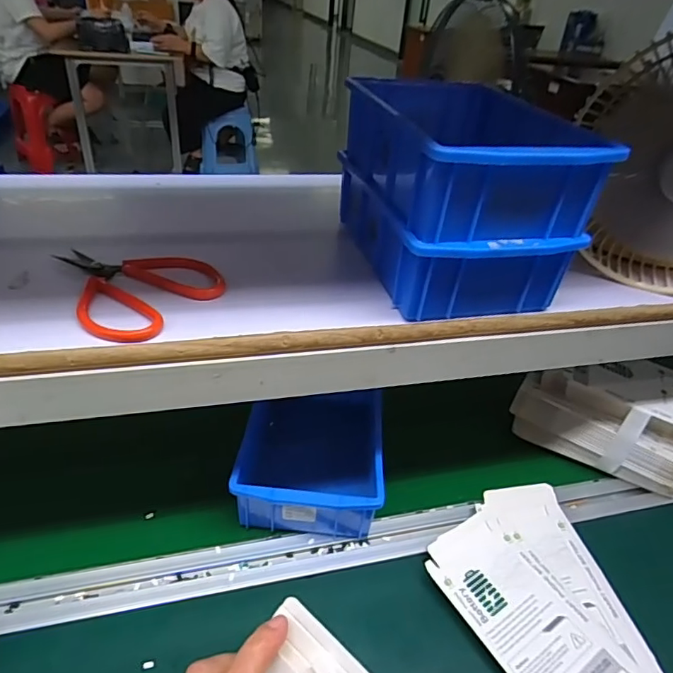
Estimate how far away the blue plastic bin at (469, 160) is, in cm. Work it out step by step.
Endpoints: (346, 140), (627, 158)
Physical size ≈ 21.0 cm
Apparent size = √((627 - 346)² + (158 - 140)²) = 282 px
Focal length ≈ 510 px
Distance = focal length · physical size / apparent size = 510 · 21.0 / 282 = 38.0 cm
